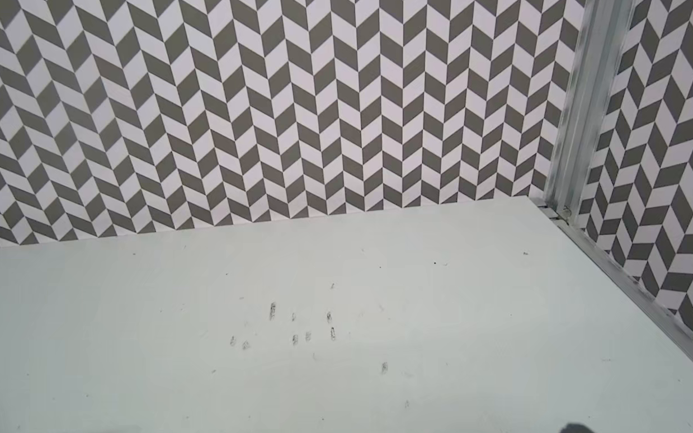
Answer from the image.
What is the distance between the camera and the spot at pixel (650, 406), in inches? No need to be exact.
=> 9 in, roughly.
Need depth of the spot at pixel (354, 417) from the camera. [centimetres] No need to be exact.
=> The spot at pixel (354, 417) sits about 23 cm away.
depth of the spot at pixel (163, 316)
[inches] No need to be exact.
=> The spot at pixel (163, 316) sits about 13 in away.
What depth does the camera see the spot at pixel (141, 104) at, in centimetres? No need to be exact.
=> About 41 cm from the camera.
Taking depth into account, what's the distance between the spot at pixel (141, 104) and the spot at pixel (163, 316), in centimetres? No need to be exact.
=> Somewhere around 22 cm.
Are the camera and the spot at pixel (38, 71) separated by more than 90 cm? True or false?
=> false
